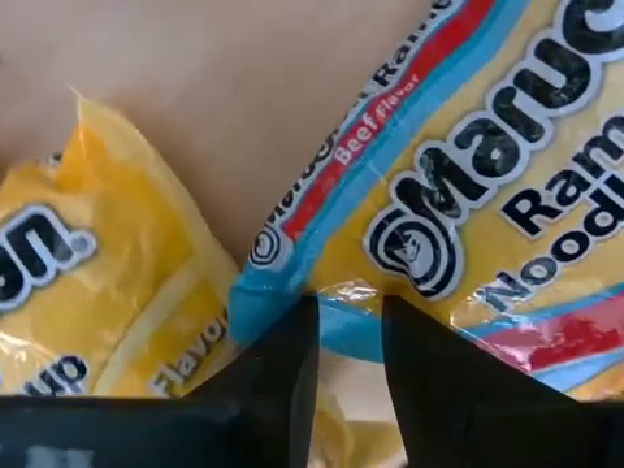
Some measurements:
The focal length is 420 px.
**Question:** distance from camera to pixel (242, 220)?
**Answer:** 11.6 cm

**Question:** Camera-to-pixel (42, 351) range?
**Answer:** 8.5 cm

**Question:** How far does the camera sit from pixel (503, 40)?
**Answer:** 8.5 cm

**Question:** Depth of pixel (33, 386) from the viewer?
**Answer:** 8.6 cm

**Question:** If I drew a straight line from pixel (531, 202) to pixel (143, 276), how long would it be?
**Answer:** 8.5 cm

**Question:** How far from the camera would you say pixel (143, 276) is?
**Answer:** 9.0 cm

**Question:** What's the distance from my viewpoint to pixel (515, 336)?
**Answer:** 10.0 cm

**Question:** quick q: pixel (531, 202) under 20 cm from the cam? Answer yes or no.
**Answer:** yes

